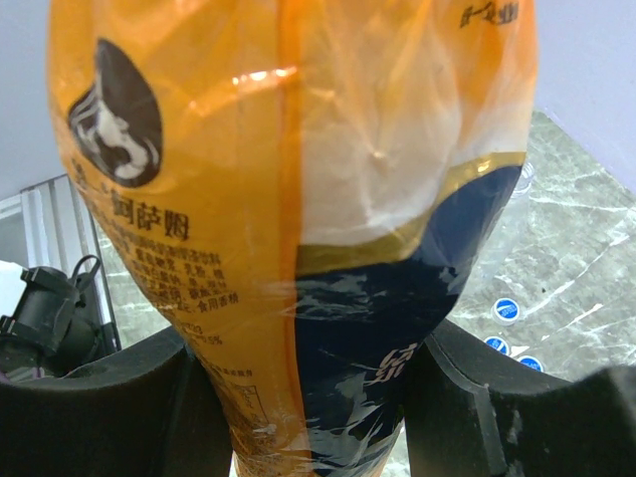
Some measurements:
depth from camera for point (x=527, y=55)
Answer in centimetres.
~6.2 cm

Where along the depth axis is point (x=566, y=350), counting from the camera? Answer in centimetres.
~48.5 cm

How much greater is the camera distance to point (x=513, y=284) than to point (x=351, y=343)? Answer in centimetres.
~46.2 cm

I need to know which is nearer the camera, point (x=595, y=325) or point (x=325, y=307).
point (x=325, y=307)

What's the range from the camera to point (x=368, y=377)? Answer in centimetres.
~8.1 cm

